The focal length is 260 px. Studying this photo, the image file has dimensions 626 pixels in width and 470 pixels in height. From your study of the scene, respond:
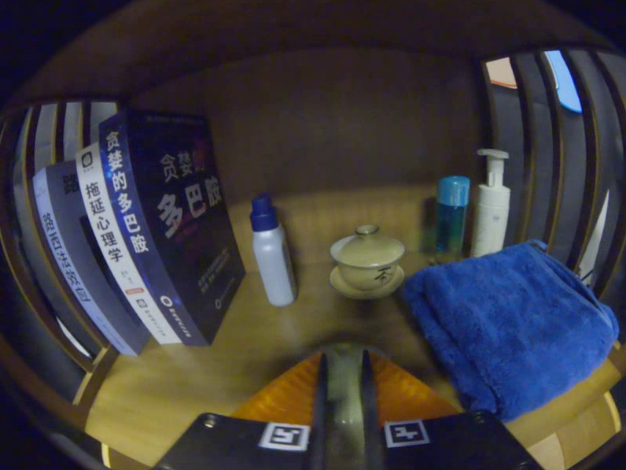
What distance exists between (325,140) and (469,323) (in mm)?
286

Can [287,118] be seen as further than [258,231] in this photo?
Yes

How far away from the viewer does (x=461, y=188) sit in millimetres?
250

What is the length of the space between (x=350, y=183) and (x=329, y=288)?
16.1cm

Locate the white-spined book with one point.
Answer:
[107, 233]

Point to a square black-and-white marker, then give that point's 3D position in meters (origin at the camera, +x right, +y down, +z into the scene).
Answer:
(284, 436), at (-0.011, 0.064, 0.051)

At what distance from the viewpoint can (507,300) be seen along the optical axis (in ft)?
0.53

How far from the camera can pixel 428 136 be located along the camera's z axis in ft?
1.02

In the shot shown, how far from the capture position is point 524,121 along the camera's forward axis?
20.4 cm

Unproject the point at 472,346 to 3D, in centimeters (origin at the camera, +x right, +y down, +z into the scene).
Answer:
(10.4, 8.3, 13.1)

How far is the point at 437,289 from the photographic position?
0.19 m

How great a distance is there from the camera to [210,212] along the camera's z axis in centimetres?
29.5

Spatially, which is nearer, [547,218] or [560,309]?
[560,309]

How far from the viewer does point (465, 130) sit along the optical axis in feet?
0.99

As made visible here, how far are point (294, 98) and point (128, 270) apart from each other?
293mm

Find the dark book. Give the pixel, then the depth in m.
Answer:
(182,225), 0.231 m

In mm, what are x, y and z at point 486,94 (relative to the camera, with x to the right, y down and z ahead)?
(238, -247, 256)

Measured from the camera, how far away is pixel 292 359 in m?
0.21

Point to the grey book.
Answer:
(68,257)

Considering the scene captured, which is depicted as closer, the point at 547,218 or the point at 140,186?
the point at 140,186

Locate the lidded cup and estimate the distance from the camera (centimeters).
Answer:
[368,263], 24.8 centimeters

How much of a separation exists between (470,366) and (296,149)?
1.060 feet
